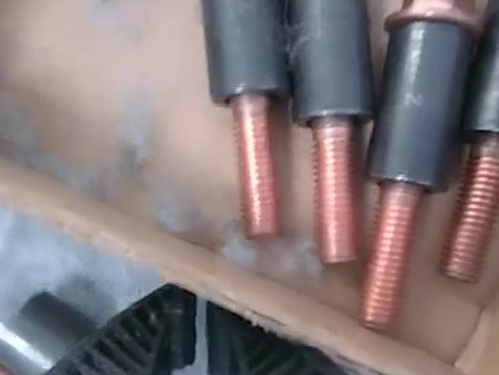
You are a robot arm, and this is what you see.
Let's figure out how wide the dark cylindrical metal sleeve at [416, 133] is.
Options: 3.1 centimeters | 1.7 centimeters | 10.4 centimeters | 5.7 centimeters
1.7 centimeters
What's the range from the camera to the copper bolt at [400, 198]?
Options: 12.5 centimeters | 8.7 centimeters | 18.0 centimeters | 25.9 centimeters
12.5 centimeters
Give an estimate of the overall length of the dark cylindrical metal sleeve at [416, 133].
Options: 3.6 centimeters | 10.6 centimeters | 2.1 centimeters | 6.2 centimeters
3.6 centimeters
